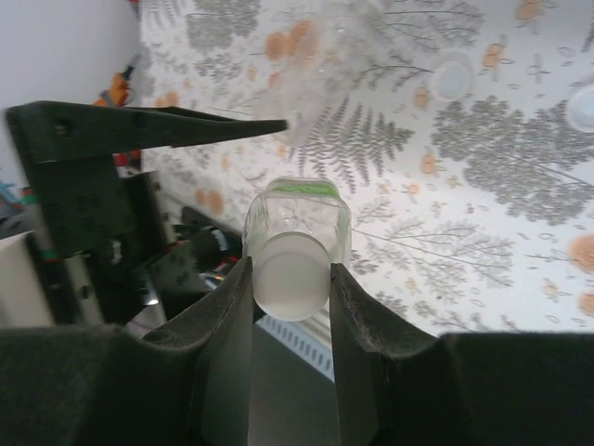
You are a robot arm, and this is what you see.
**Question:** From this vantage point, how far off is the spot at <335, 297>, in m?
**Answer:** I'd estimate 0.12 metres.

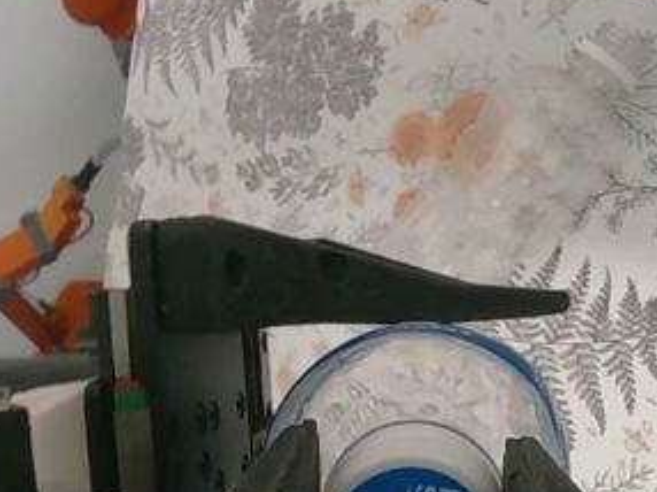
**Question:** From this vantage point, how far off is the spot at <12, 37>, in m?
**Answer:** I'd estimate 0.76 metres.

